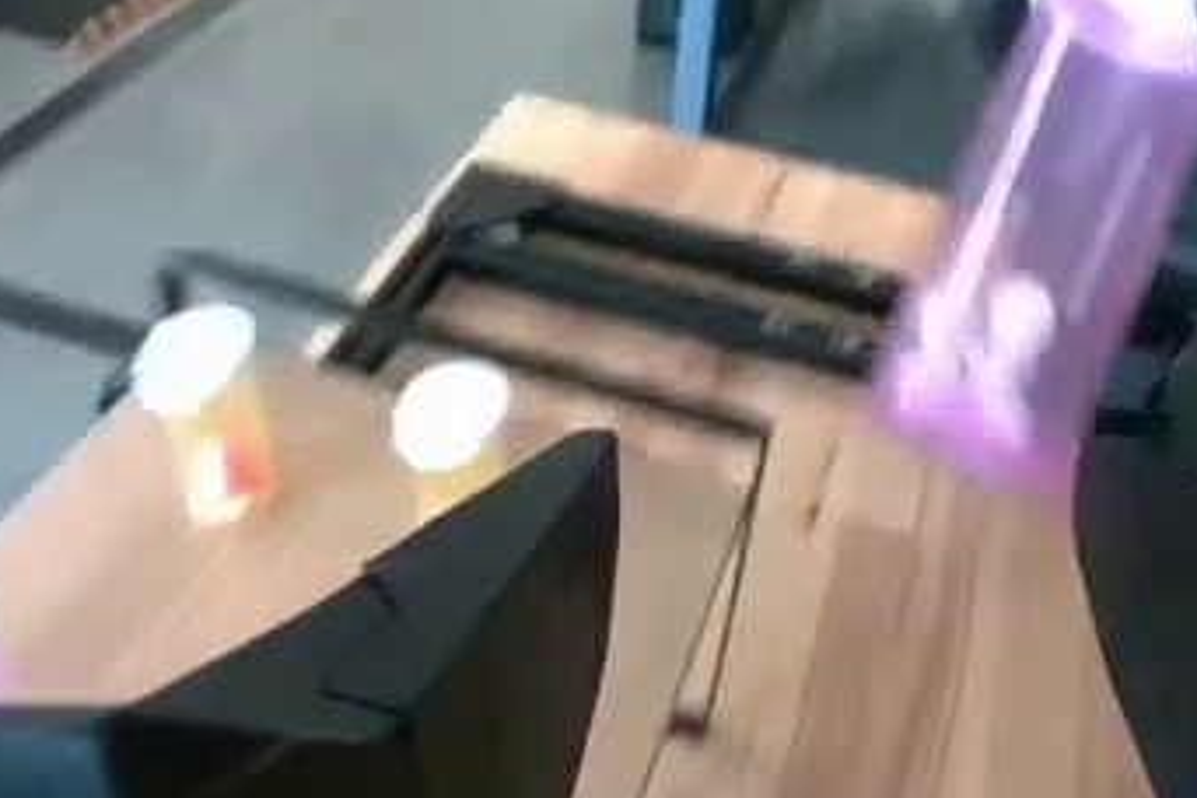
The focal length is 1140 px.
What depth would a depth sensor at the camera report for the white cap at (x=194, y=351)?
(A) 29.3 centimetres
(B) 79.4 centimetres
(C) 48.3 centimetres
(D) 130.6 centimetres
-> A
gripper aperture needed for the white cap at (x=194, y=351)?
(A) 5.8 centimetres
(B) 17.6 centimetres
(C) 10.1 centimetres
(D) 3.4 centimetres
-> D
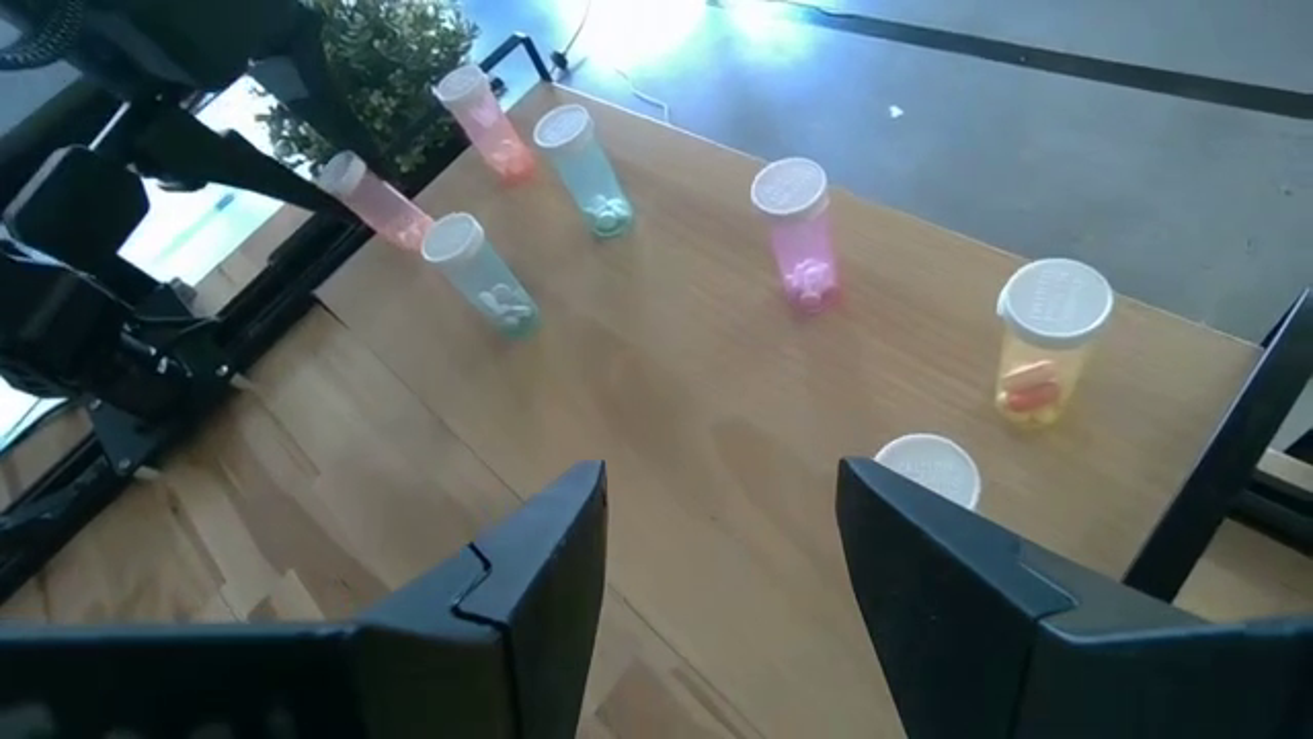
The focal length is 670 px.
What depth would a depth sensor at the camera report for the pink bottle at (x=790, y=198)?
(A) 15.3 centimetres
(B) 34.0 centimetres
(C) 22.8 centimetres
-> C
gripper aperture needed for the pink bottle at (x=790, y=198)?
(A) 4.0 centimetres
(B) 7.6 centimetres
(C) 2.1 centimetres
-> C
